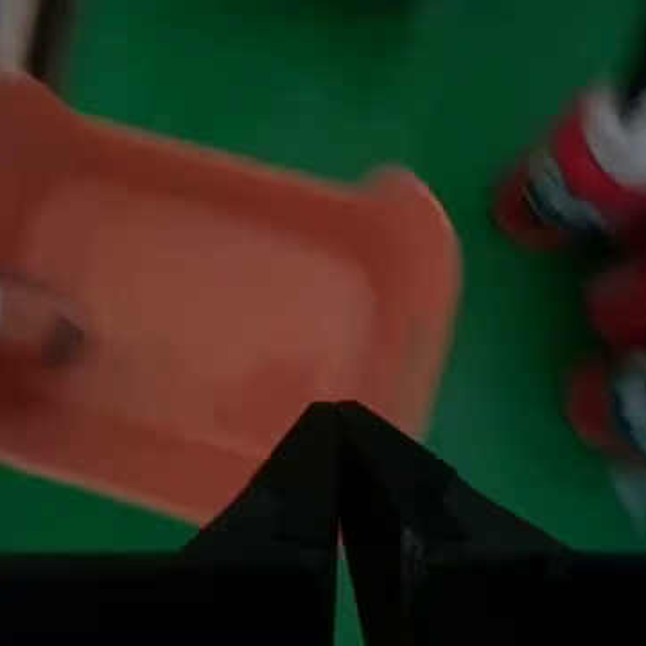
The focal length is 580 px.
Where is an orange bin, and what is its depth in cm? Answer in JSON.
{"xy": [257, 280], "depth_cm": 39.3}
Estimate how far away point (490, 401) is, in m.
0.385
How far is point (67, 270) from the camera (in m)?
0.396
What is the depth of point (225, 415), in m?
0.385
